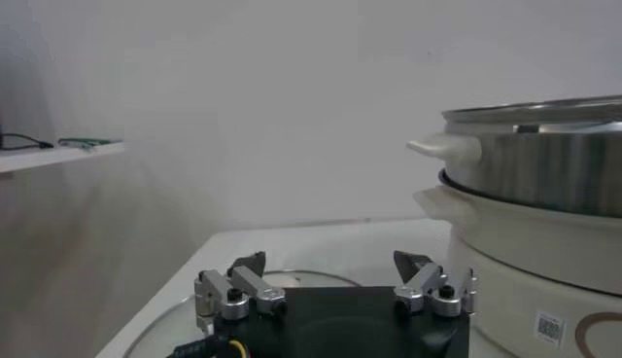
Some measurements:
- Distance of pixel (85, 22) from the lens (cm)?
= 61.5
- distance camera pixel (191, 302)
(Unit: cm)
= 42.0
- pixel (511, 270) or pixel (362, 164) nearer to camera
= pixel (511, 270)
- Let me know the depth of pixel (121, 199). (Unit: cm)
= 69.2
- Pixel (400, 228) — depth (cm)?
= 61.9
